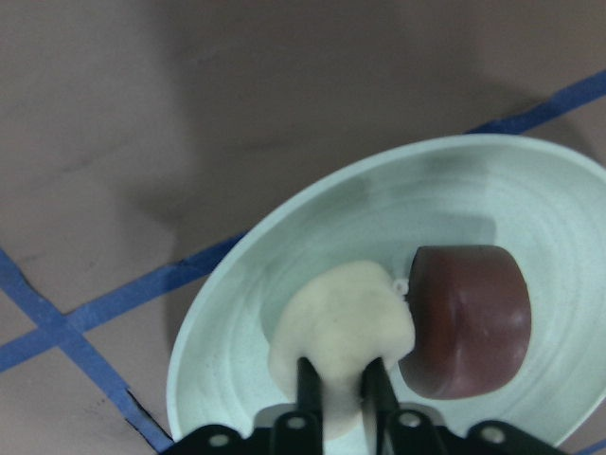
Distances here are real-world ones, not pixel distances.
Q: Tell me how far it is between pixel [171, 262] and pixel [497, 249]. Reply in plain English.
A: Measured point to point, pixel [171, 262] and pixel [497, 249] are 0.119 metres apart.
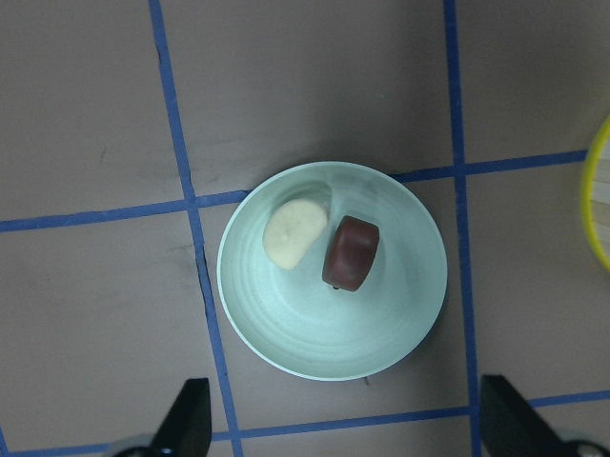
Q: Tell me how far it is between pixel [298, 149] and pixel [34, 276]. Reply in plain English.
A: Measured point to point, pixel [298, 149] and pixel [34, 276] are 0.274 metres apart.
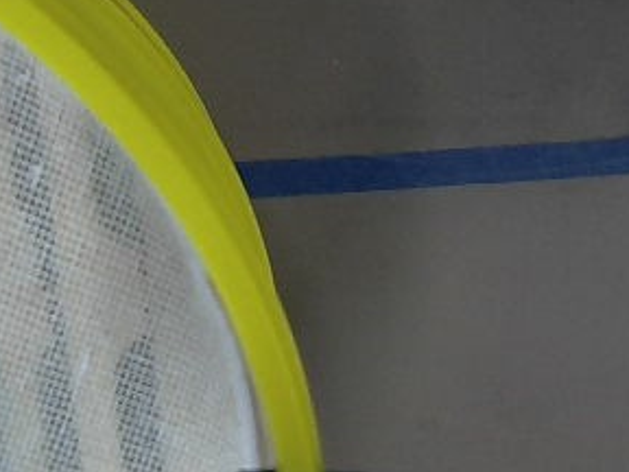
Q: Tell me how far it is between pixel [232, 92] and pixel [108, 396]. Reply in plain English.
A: Measured point to point, pixel [232, 92] and pixel [108, 396] are 0.107 metres apart.
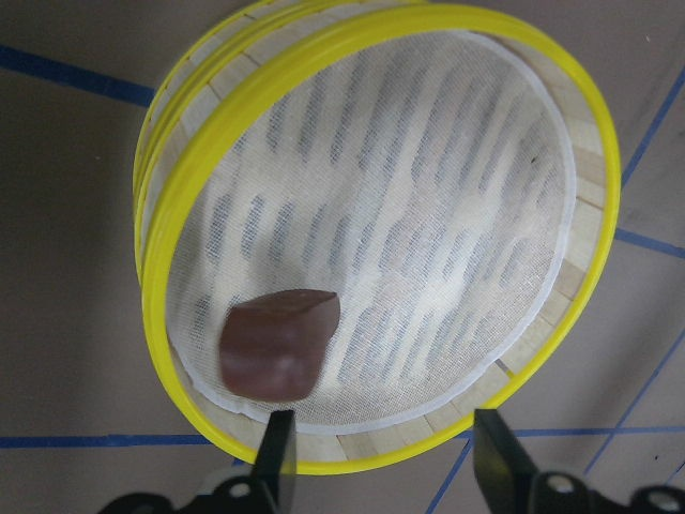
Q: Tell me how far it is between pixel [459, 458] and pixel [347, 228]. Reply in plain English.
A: Measured point to point, pixel [459, 458] and pixel [347, 228] are 0.379 metres apart.
